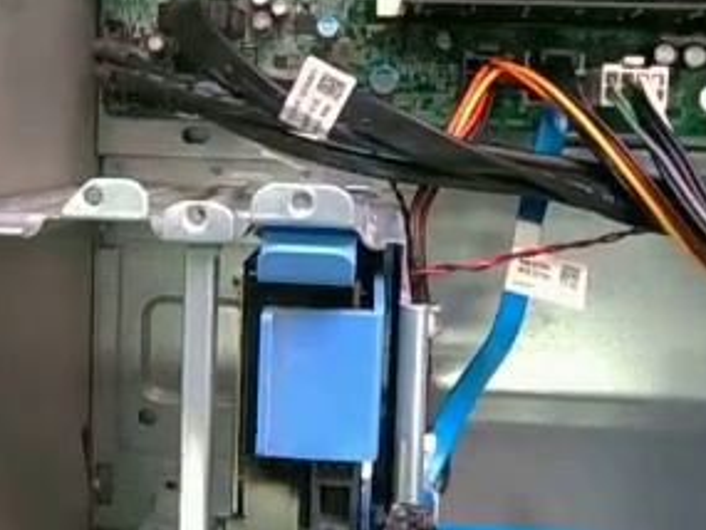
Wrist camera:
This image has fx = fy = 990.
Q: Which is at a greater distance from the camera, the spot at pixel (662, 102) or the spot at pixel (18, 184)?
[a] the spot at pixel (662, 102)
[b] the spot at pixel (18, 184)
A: a
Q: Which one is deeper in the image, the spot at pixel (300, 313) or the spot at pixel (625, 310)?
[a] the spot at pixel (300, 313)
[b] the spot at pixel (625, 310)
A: b
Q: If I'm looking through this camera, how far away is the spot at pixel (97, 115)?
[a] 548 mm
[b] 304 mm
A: b
